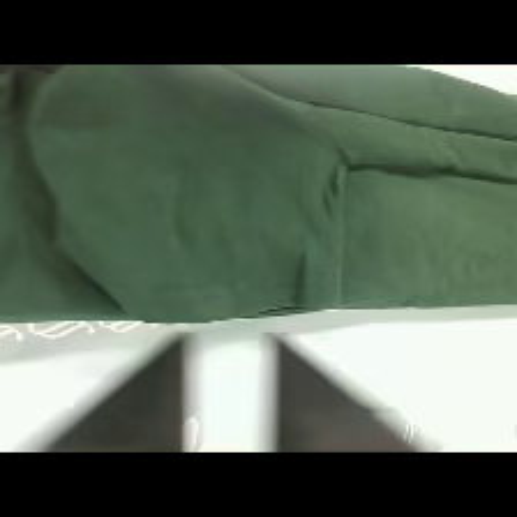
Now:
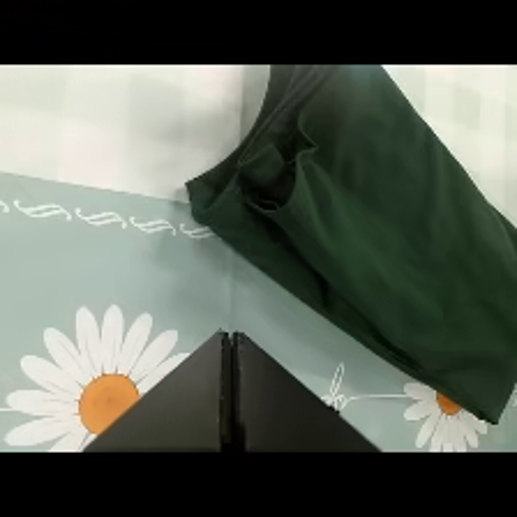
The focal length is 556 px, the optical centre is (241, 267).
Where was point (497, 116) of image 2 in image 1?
out of view
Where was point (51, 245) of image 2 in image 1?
[81, 367]
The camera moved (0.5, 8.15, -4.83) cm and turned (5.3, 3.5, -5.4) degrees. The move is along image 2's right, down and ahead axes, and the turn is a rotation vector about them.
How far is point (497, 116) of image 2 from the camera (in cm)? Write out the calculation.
In image 1: out of view, so can't triangulate
Depth: about 54.6 cm
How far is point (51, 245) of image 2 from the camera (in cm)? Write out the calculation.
In image 1: (81, 367)
Lens distortion: small
Corrected for the turn = (81, 367) rotated by (-5.3, -3.5, 5.4) degrees = (28, 406)
Parallax in y = 406 - 245 = 161 px
Pixels from centre = 406 - 267 = 139 px
Depth = (focal length * move down - pixels from centre * move ahead) / parallax = (556 * 8.15 - 139 * (-4.83)) / 161 = (4531.4 - (-671.37)) / 161 = 5202.77 / 161 = 32.3 cm
